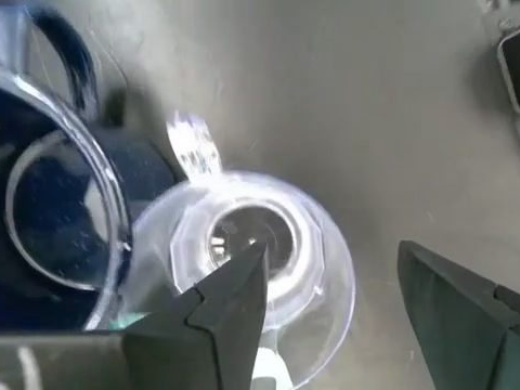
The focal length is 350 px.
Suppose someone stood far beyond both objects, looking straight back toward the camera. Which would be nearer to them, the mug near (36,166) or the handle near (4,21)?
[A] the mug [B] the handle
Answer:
[A] the mug
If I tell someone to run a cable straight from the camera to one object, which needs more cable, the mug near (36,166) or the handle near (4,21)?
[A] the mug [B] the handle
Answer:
[A] the mug
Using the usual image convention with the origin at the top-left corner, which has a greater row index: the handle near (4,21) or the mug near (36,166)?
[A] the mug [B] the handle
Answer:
[A] the mug
